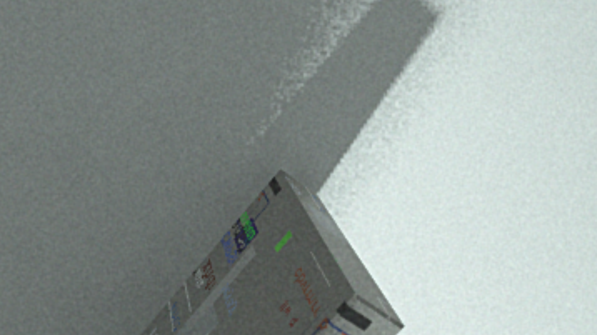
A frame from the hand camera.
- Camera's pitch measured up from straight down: 27°
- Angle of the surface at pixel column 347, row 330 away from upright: 90°
